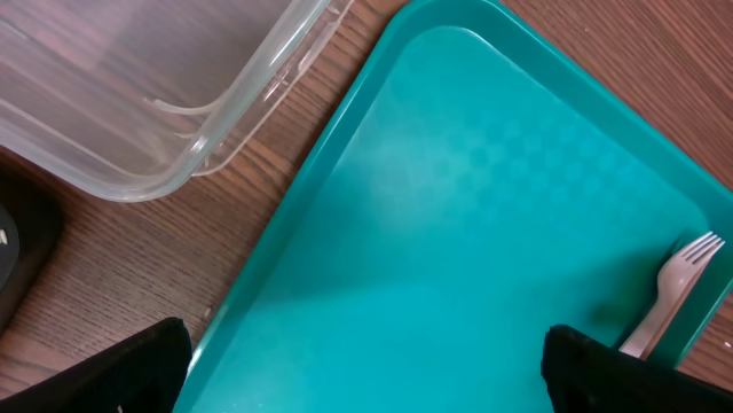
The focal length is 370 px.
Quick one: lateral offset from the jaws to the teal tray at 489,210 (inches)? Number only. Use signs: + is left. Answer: -3.1
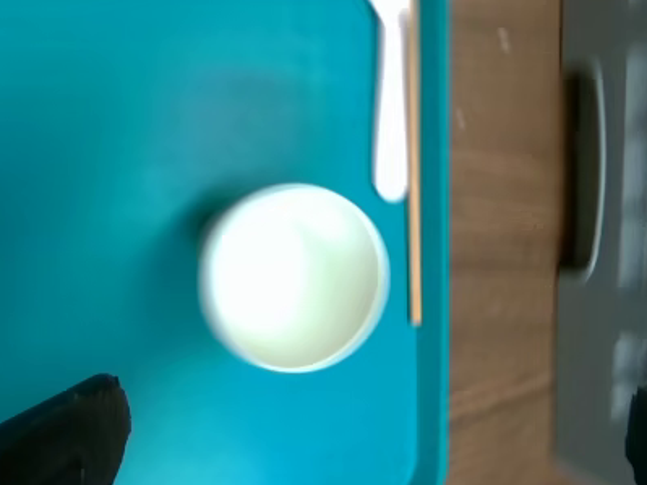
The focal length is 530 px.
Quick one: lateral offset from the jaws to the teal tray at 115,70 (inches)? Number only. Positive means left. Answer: 5.0
